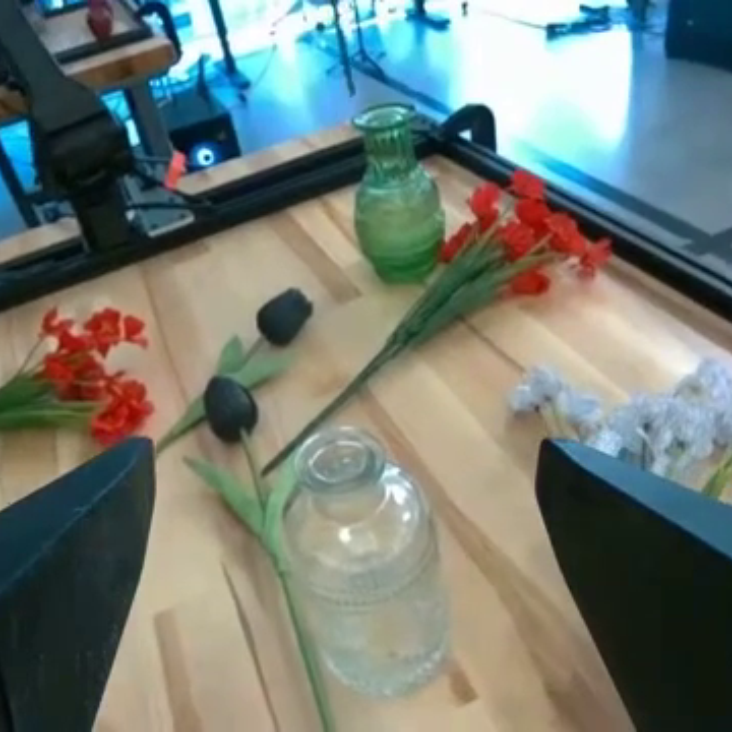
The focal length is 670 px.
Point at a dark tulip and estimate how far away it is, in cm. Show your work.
Position in the image: (287, 312)
Opposite edges: (262, 338), (305, 294)
Span in pixels = sqrt((305 - 262)^2 + (338 - 294)^2) = 62 px
Actual span: about 4.8 cm
Depth = focal length * actual span / span in pixels = 670 * 4.8 / 62 = 51.9 cm
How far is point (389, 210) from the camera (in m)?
0.52
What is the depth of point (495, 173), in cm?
64.3
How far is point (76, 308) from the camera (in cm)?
63.3
